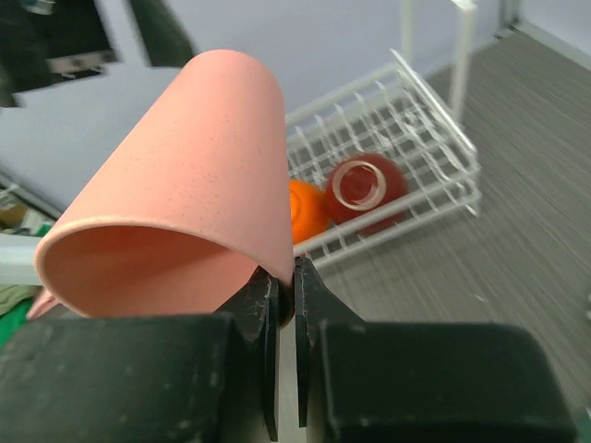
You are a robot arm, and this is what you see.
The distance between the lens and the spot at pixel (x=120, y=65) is 60.5 centimetres.
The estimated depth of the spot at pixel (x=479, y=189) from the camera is 51.3 centimetres.
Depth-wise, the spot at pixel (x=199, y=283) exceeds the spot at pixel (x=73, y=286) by 3.3 centimetres.
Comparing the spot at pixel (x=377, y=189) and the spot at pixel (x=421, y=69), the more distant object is the spot at pixel (x=421, y=69).
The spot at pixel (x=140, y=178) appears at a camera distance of 10.4 centimetres.
